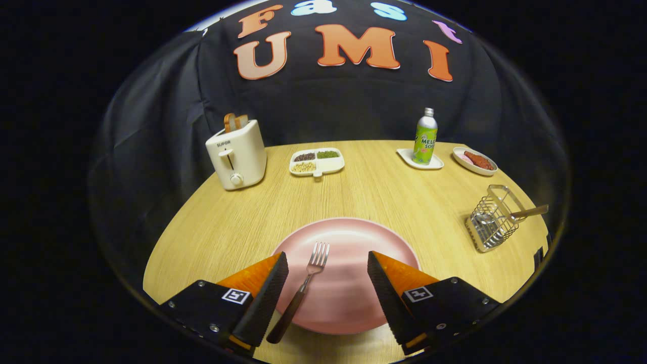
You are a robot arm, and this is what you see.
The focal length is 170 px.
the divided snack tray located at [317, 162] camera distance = 19.3 in
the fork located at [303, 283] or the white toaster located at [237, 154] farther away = The white toaster
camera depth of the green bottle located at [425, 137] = 15.7 in
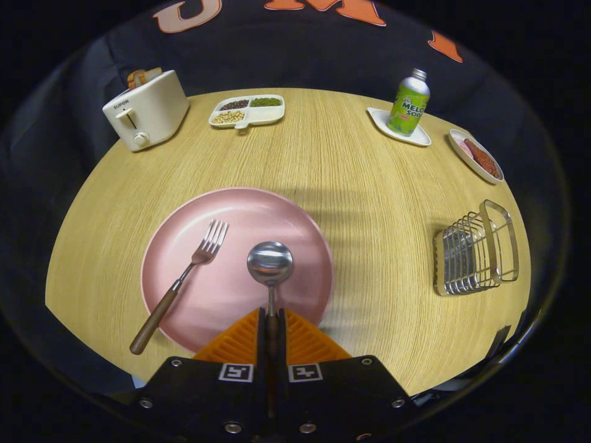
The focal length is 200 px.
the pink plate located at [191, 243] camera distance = 8.6 in
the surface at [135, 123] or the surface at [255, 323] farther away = The surface at [135, 123]
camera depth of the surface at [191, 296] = 7.4 in
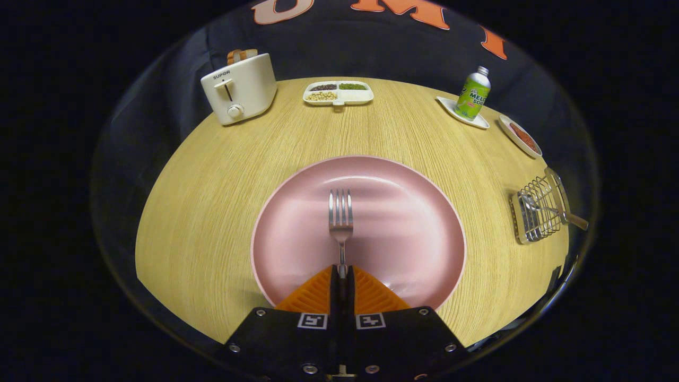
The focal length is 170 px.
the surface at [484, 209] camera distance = 7.5 in
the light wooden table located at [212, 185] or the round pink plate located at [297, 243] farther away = The light wooden table
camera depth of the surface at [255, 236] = 5.8 in
